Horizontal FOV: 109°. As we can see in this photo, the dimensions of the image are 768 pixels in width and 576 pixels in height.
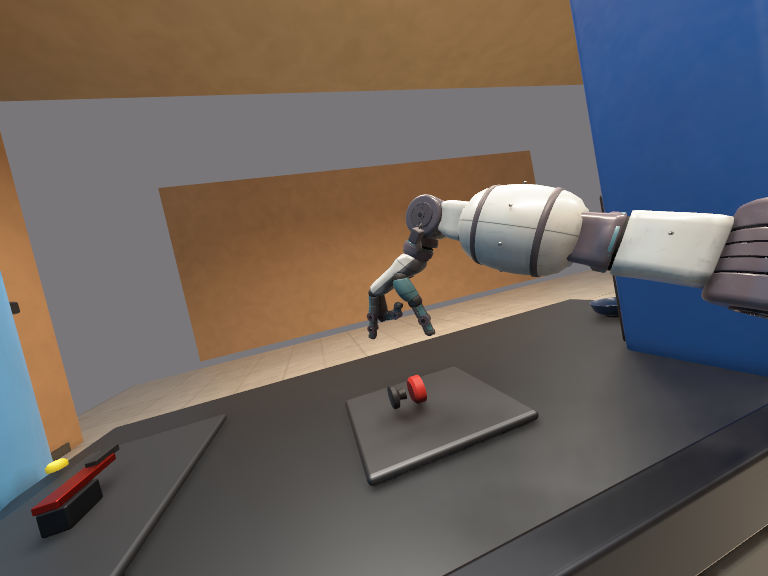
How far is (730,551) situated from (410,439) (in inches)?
13.98

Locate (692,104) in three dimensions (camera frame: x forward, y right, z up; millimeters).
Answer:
(492, 556, 331)

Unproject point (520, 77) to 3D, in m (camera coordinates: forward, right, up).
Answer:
(5.244, 2.622, 4.044)

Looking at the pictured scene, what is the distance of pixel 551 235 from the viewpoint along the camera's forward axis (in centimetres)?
37.1

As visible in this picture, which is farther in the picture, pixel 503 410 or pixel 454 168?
pixel 454 168

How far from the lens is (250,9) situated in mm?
3022

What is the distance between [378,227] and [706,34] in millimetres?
7777

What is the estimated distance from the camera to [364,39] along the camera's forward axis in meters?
3.701

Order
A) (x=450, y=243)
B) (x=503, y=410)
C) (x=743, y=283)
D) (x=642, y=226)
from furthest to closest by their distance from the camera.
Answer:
(x=450, y=243) → (x=503, y=410) → (x=642, y=226) → (x=743, y=283)

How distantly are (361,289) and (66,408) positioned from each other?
19.109 feet

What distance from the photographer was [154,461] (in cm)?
58.8

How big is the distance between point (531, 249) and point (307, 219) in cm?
777.1

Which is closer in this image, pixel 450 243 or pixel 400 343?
pixel 400 343

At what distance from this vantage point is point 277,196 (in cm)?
737.2

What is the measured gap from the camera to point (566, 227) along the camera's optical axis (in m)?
0.366

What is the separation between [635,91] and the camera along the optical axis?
56.5 centimetres

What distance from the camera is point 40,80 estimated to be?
333.5 centimetres

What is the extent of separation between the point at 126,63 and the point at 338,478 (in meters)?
5.224

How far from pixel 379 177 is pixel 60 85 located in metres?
6.146

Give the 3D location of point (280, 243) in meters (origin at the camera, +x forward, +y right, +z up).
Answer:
(7.385, -2.800, 1.204)

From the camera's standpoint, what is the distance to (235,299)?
709.7 centimetres

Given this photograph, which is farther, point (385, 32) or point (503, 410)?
point (385, 32)

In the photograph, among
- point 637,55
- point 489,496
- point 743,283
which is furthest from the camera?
point 637,55
